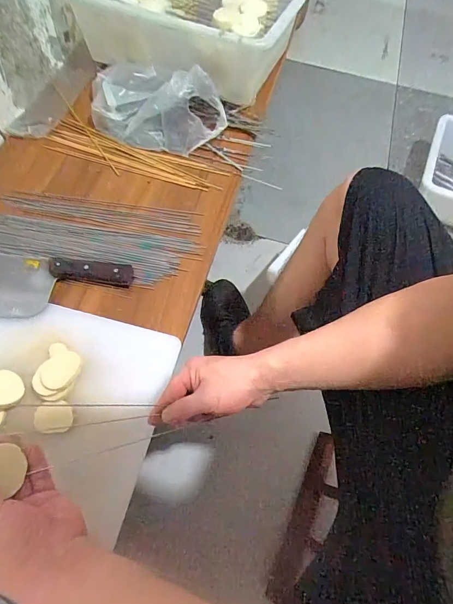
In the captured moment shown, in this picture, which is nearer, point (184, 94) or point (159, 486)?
point (184, 94)

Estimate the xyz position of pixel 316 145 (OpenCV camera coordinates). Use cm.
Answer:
(25.6, -44.3, 102.2)

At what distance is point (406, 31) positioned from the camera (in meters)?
1.200

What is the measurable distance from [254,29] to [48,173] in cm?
45.9

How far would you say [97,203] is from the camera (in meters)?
0.602

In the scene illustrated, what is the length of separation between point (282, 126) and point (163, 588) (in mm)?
865

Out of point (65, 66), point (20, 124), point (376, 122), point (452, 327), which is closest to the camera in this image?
point (452, 327)

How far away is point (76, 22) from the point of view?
2.319 feet

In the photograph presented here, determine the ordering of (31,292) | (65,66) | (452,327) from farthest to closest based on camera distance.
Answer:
(65,66)
(31,292)
(452,327)

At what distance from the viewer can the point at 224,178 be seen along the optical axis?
63.2 centimetres

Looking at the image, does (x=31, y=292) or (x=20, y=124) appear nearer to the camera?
(x=31, y=292)

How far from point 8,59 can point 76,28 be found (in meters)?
0.194

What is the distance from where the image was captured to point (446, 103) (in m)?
1.202

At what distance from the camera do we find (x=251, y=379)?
38.5 cm

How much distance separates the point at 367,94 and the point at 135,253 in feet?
3.361

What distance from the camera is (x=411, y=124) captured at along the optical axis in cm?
115.2

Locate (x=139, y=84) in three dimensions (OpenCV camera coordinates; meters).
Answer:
(-0.157, -0.395, 0.655)

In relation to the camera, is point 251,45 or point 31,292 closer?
point 31,292

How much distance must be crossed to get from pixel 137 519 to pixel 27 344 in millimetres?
378

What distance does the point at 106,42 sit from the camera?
27.50 inches

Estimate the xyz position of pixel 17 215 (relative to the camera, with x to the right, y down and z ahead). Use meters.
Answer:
(-0.335, -0.139, 0.579)

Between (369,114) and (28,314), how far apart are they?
114.2cm

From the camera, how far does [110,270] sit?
52.2 centimetres
